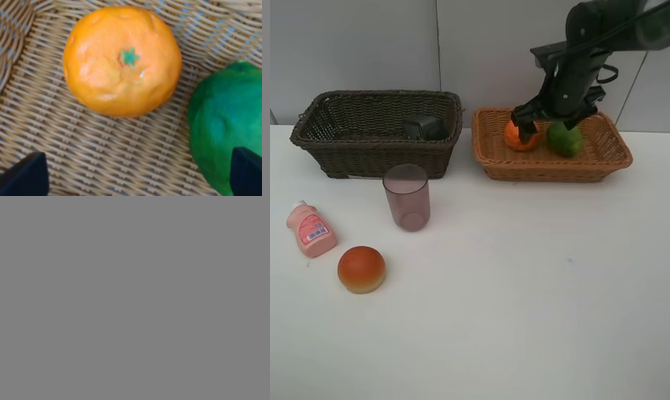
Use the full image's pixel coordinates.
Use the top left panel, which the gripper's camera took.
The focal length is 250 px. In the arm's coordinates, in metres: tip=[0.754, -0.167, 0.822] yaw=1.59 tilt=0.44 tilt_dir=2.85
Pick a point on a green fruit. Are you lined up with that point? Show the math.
Green fruit: at (225, 130)
Where the gripper would land: (122, 141)
Error right in the picture ≈ 0.052 m
Error up in the picture ≈ 0.012 m
Picture right, in the arm's axes = (cos(yaw), sin(yaw)) = (cos(1.59), sin(1.59)) = (-0.019, 1.000)
Picture up, in the arm's axes = (-sin(yaw), cos(yaw)) = (-1.000, -0.019)
Move = error right × picture right + error up × picture up = 0.052 × (-0.019, 1.000) + 0.012 × (-1.000, -0.019) = (-0.013, 0.052) m
New position = tip + move = (0.754, -0.167) + (-0.013, 0.052) = (0.741, -0.115) m
Length of the move = √((-0.013)² + 0.052²) = 0.054 m
Lined up (within 0.02 m)? 0.054 ≥ 0.02, so no
